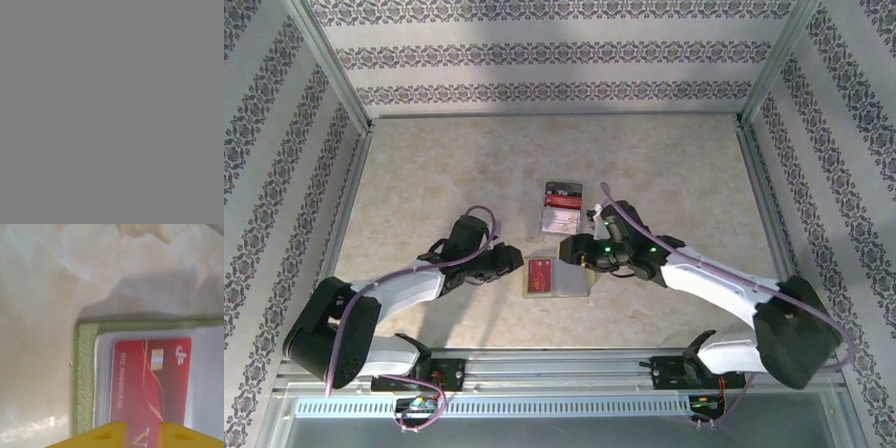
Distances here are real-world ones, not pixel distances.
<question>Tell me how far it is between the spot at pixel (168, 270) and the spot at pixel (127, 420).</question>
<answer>8.6 centimeters.</answer>
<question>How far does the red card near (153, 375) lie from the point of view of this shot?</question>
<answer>14.3 centimeters.</answer>
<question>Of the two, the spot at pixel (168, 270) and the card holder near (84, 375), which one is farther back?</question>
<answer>The spot at pixel (168, 270).</answer>
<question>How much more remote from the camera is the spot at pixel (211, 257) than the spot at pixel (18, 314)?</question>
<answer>7.4 centimeters.</answer>
